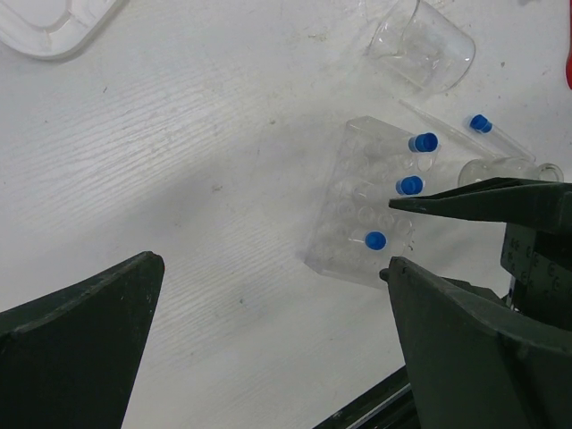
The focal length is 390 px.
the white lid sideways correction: Left: 0.163 m
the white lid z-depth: 0.263 m
